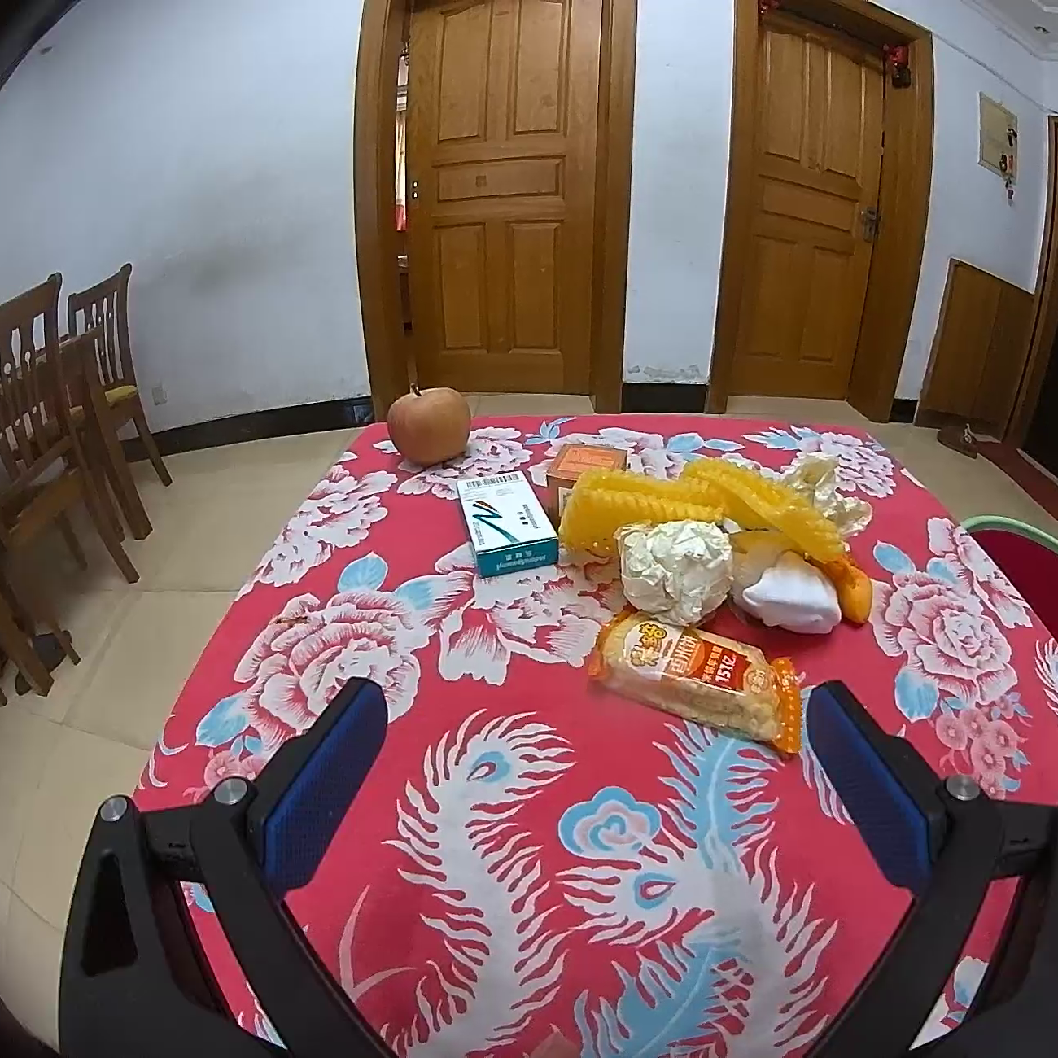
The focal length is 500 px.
The direction the orange snack packet must move sideways to be horizontally centred in the image is left.
Going from the orange snack packet near (692, 680) to the red flowered cloth near (526, 815) in camera left/right, up/down and forward/back terms: 2.7 in to the left, 1.8 in down and 1.3 in back.
Moving the red flowered cloth near (526, 815) over to the white wad requires a horizontal shift in the frame to the right.
The side of the image the crumpled paper ball must move toward to reach the apple is the left.
The way the apple must go, vertically in the frame, to land at the white wad is down.
toward the crumpled paper ball, the camera-relative depth direction for the apple: closer
